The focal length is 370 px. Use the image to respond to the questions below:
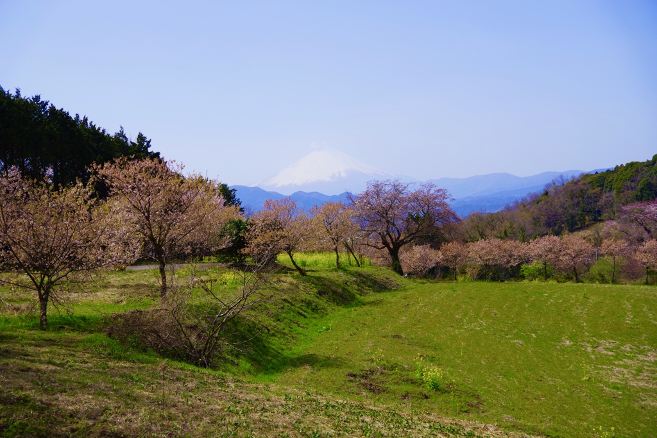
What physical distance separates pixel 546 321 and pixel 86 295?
2459 centimetres

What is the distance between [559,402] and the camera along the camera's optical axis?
40.7 feet

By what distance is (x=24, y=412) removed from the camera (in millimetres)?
6625

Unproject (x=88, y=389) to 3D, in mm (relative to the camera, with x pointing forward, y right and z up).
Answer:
(8148, -5342, -3804)

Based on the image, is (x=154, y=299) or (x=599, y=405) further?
(x=154, y=299)

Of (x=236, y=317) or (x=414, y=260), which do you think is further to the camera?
(x=414, y=260)

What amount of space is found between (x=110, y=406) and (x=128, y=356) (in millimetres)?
4088

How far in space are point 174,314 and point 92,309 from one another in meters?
5.08

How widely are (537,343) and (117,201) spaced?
2207 cm

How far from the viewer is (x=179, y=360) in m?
12.8

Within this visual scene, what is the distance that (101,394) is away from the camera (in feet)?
26.5

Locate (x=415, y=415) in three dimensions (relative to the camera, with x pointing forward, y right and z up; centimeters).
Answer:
(1088, 259, -584)

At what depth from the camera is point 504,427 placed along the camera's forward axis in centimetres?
1041

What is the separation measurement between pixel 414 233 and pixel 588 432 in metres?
32.9

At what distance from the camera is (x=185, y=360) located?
12.9m

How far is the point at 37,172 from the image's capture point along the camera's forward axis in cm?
3253

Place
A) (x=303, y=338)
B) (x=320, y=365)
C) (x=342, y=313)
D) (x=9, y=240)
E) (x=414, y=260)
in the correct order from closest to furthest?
(x=9, y=240)
(x=320, y=365)
(x=303, y=338)
(x=342, y=313)
(x=414, y=260)

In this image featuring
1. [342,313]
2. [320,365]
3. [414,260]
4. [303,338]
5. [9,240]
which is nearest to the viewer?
[9,240]

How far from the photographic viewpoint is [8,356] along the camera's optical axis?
9055mm

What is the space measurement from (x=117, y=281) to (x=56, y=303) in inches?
243

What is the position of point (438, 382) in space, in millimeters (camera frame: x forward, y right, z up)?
(13453, 4050, -6021)

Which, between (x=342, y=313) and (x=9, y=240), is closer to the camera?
(x=9, y=240)

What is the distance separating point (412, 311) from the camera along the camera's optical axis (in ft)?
80.6
